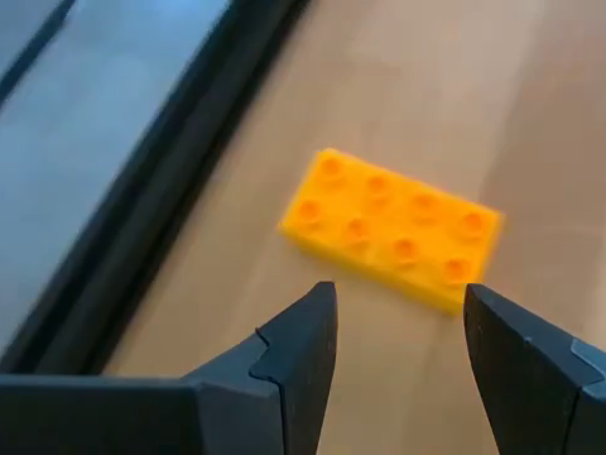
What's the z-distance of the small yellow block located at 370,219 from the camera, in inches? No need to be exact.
5 in
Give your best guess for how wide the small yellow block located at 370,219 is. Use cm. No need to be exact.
4 cm
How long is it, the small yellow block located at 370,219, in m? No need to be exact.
0.07 m
